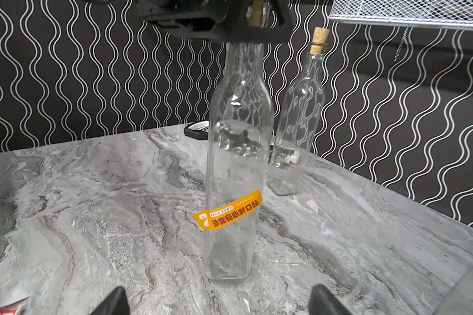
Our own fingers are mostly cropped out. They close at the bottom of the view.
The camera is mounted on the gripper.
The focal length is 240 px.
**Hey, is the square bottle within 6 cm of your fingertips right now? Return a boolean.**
False

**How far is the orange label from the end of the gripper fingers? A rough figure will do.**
Approximately 14 cm.

